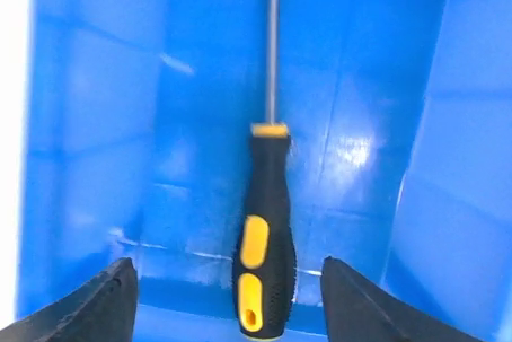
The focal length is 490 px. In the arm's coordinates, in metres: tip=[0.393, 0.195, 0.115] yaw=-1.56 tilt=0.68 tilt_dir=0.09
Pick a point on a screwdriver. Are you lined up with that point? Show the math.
Screwdriver: at (263, 266)
Going straight down, the gripper lands at: (244, 214)
Gap right in the picture ≈ 0.009 m
Gap up in the picture ≈ -0.023 m
Picture right, in the arm's axes = (cos(yaw), sin(yaw)) = (cos(-1.56), sin(-1.56)) = (0.011, -1.000)
Picture up, in the arm's axes = (-sin(yaw), cos(yaw)) = (1.000, 0.011)
Move = gap right * picture right + gap up * picture up = 0.009 * (0.011, -1.000) + (-0.023) * (1.000, 0.011) = (-0.023, -0.009) m
Target = tip + move = (0.393, 0.195) + (-0.023, -0.009) = (0.370, 0.186) m
Distance to move = sqrt((-0.023)^2 + (-0.009)^2) = 0.025 m
Lined up (within 0.02 m)? 0.025 >= 0.02, so no
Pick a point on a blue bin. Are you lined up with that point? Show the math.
Blue bin: at (455, 35)
Going straight down, the gripper lands at: (244, 214)
Gap right in the picture ≈ 0.090 m
Gap up in the picture ≈ 0.080 m
Picture right, in the arm's axes = (cos(yaw), sin(yaw)) = (cos(-1.56), sin(-1.56)) = (0.011, -1.000)
Picture up, in the arm's axes = (-sin(yaw), cos(yaw)) = (1.000, 0.011)
Move = gap right * picture right + gap up * picture up = 0.090 * (0.011, -1.000) + 0.080 * (1.000, 0.011) = (0.081, -0.089) m
Target = tip + move = (0.393, 0.195) + (0.081, -0.089) = (0.474, 0.106) m
Distance to move = sqrt(0.081^2 + (-0.089)^2) = 0.120 m
Lined up (within 0.02 m)? 0.120 >= 0.02, so no
